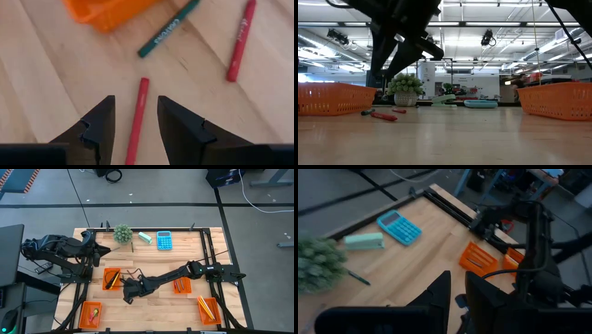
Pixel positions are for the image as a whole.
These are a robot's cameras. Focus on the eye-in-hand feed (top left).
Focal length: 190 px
up or down in the picture so the gripper points at the red crayon at pixel x=136, y=117
down
Along the direction of approach, how far does the red crayon at pixel x=136, y=117 lie ahead of the tips in cm?
about 5.0 centimetres
